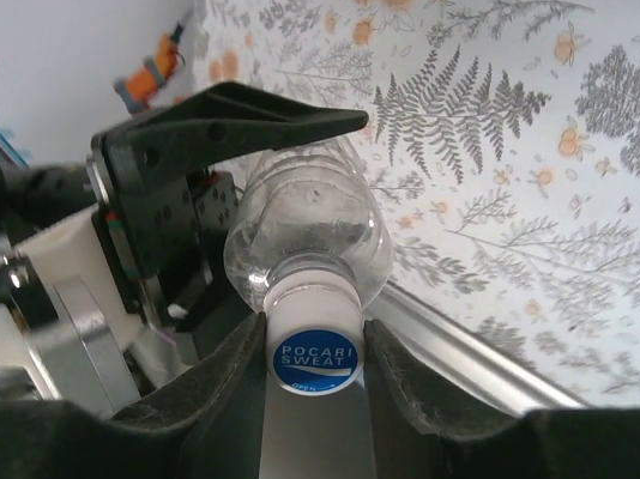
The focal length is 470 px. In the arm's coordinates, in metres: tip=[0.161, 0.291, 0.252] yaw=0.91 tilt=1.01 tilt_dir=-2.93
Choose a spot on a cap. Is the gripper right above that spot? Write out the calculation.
Cap: pixel (313, 358)
Where the gripper would land: (615, 225)
Offset right in the image: about 0.012 m (measured parallel to the ground, though from here the point appears left of the landing spot)
Offset up in the image: about -0.003 m
Image right, in the arm's axes = (cos(yaw), sin(yaw)) = (cos(0.91), sin(0.91)) = (0.614, 0.790)
Image up, in the arm's axes = (-sin(yaw), cos(yaw)) = (-0.790, 0.614)
Move = offset right * image right + offset up * image up = 0.012 * (0.614, 0.790) + (-0.003) * (-0.790, 0.614) = (0.010, 0.008) m
New position = tip + move = (0.161, 0.291) + (0.010, 0.008) = (0.171, 0.299) m
Length of the move = sqrt(0.010^2 + 0.008^2) = 0.013 m
Lined up (within 0.02 m)? 0.013 < 0.02, so yes
